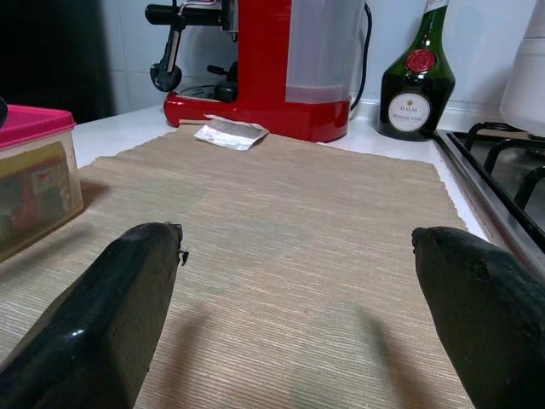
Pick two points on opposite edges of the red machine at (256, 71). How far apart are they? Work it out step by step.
True size ≈ 29.5 cm
Endpoints: (151, 71), (351, 71)
Size in pixels = 351 − 151 = 200 px
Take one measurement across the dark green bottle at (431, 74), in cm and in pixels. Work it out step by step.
True size ≈ 8.5 cm
Endpoints: (397, 59), (454, 84)
Size in pixels = √((454 − 397)² + (84 − 59)²) = 62 px
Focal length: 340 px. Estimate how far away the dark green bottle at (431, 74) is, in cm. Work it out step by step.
Depth = focal length × true size / size in pixels = 340 × 8.5 / 62 = 46.6 cm
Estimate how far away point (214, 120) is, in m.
0.445
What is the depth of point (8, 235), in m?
0.187
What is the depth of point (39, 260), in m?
0.187
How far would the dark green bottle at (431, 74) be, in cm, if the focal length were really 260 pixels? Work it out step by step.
Depth = focal length × true size / size in pixels = 260 × 8.5 / 62 = 35.6 cm
